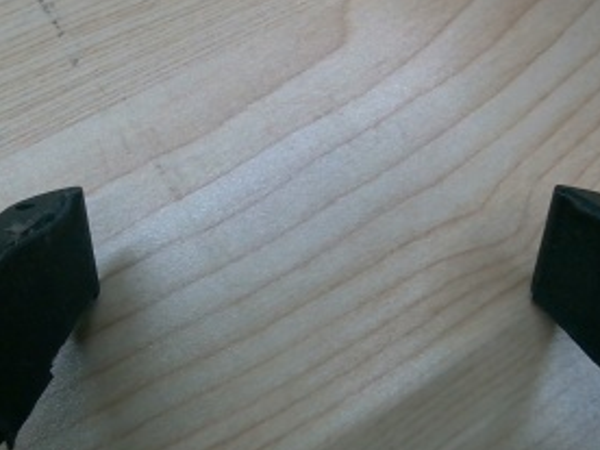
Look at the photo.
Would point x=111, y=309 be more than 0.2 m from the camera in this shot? No
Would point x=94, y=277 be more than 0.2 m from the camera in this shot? No
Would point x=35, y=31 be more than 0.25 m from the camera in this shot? No
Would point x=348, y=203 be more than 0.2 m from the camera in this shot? No
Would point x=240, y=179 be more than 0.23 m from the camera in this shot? No
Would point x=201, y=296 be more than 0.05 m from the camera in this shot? Yes
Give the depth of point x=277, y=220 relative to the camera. Around 0.102 m.
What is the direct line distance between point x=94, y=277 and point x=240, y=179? 0.037 m or so.
